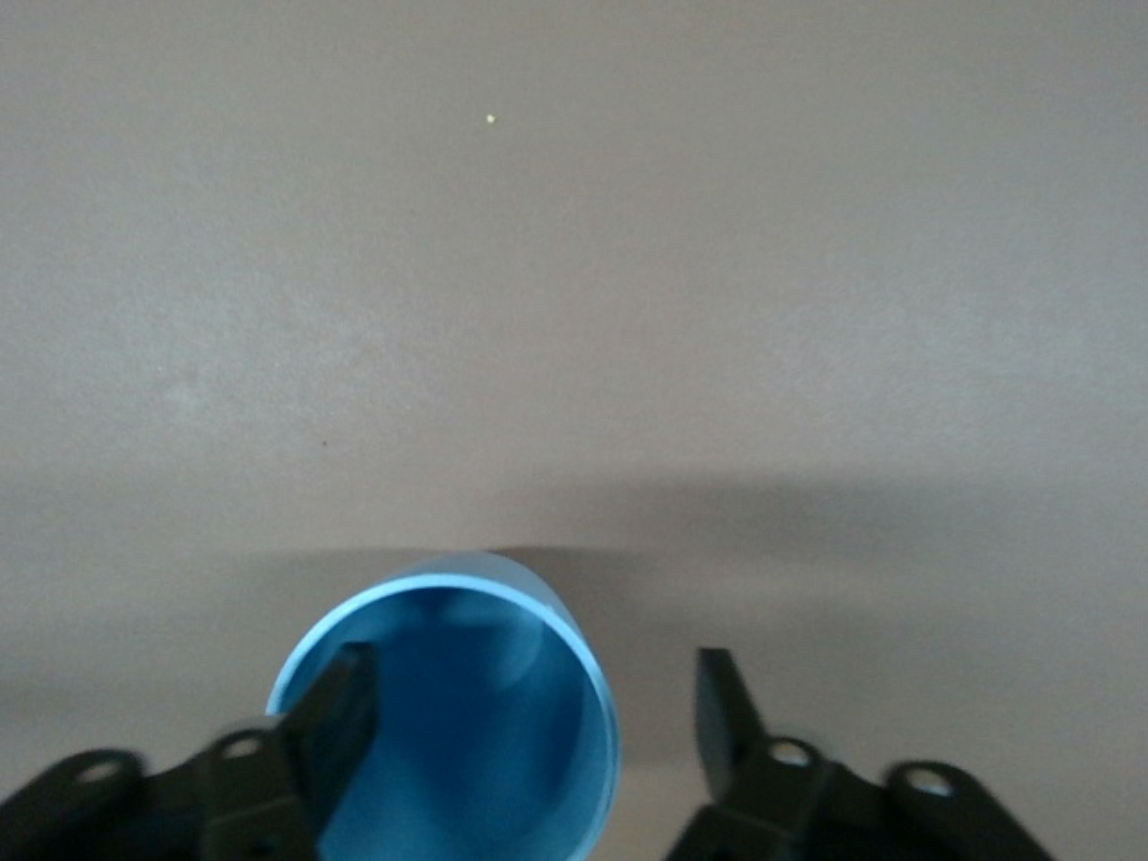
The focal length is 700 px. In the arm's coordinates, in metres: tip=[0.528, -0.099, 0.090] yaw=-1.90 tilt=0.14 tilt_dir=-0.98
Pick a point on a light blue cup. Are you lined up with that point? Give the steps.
Light blue cup: pixel (492, 763)
Where the gripper would land: (531, 614)
Error right in the image: about -0.014 m
Error up in the image: about -0.041 m
Image right, in the arm's axes = (cos(yaw), sin(yaw)) = (cos(-1.90), sin(-1.90)) = (-0.323, -0.946)
Image up, in the arm's axes = (-sin(yaw), cos(yaw)) = (0.946, -0.323)
Move = error right * image right + error up * image up = -0.014 * (-0.323, -0.946) + (-0.041) * (0.946, -0.323) = (-0.034, 0.026) m
Goal = tip + move = (0.528, -0.099) + (-0.034, 0.026) = (0.494, -0.073) m
Length of the move = sqrt((-0.034)^2 + 0.026^2) = 0.043 m
Lined up (within 0.02 m)? 0.043 >= 0.02, so no
